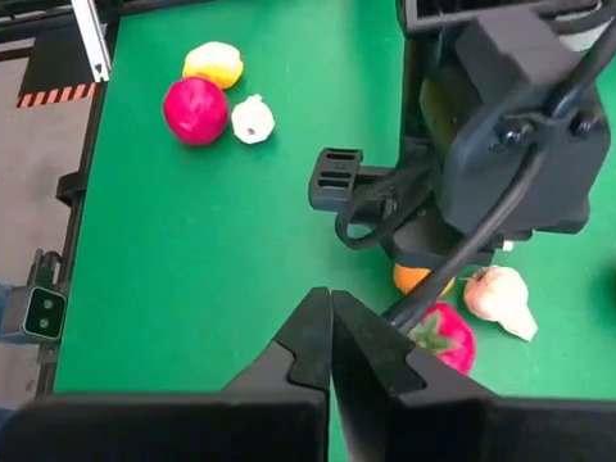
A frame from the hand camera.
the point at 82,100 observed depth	172 cm.
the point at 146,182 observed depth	45 cm.
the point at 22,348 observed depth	130 cm.
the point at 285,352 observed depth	7 cm.
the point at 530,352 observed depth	33 cm.
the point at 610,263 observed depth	35 cm.
